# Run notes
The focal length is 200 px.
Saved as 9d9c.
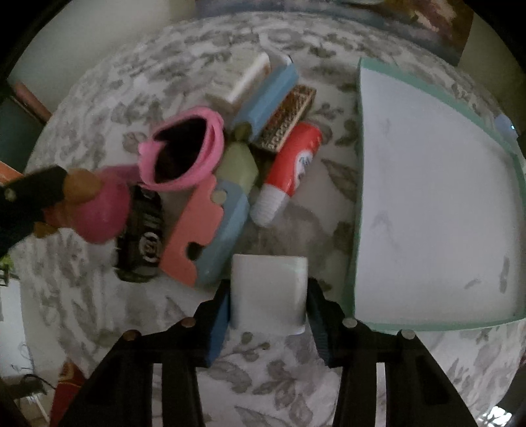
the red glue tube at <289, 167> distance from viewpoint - 11.6cm.
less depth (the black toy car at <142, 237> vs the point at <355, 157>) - The black toy car at <142, 237>.
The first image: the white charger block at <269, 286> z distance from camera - 9.8cm.
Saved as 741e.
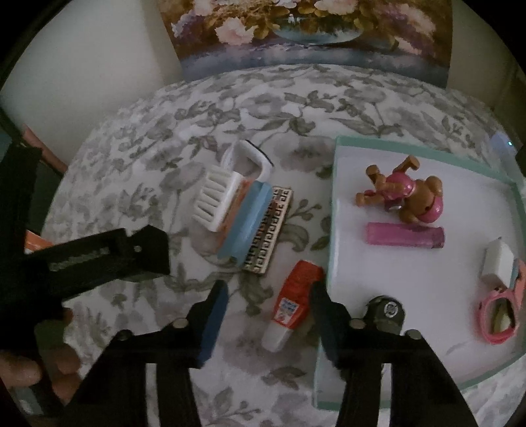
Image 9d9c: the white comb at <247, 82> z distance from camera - 11.1cm.
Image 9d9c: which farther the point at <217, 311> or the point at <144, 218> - The point at <144, 218>.
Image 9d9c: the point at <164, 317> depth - 12.4cm.
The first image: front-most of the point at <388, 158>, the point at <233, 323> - The point at <233, 323>.
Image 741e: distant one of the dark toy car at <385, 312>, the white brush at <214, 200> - The white brush.
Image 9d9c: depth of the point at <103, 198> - 6.9cm.
